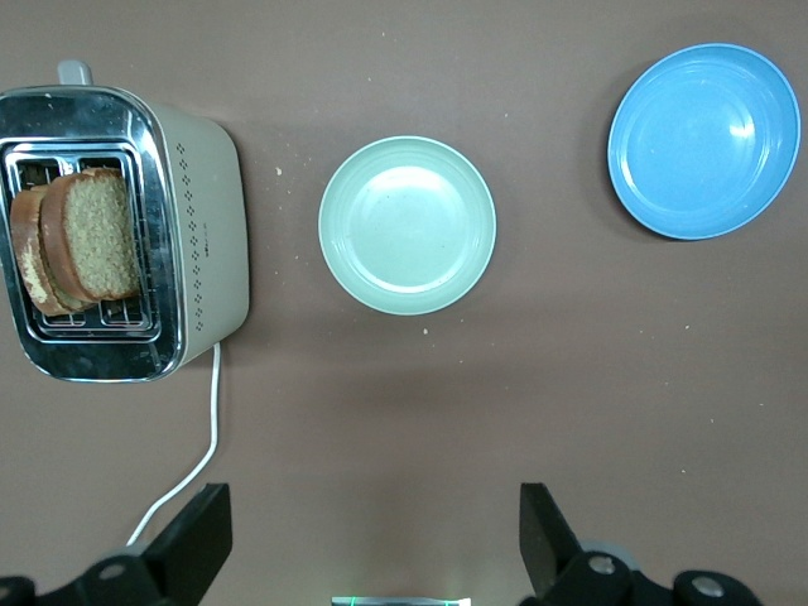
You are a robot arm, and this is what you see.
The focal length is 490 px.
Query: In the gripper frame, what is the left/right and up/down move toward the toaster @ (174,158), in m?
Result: Left by 0.183 m, up by 0.164 m.
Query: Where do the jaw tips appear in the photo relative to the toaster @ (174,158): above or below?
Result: Below.
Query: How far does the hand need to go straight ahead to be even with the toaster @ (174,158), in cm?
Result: 25.2 cm.
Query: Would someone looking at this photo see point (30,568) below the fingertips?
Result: Yes.
